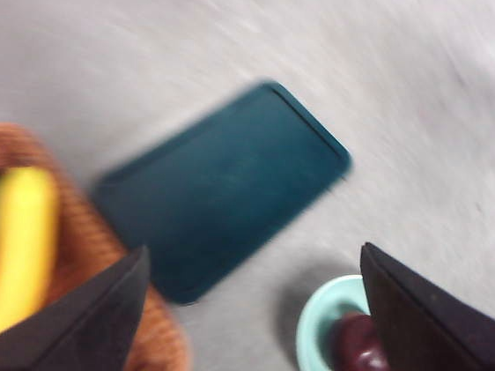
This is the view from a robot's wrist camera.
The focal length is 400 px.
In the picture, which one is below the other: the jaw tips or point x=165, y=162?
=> The jaw tips
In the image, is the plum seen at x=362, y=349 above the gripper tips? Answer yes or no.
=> No
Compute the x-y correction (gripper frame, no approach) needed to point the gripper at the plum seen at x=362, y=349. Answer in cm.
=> Right 8.8 centimetres; down 19.6 centimetres
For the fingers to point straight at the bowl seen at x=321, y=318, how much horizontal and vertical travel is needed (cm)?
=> Right 6.2 centimetres; down 21.4 centimetres
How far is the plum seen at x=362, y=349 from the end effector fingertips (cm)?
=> 26.6 centimetres
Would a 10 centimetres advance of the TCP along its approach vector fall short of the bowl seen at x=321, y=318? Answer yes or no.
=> Yes
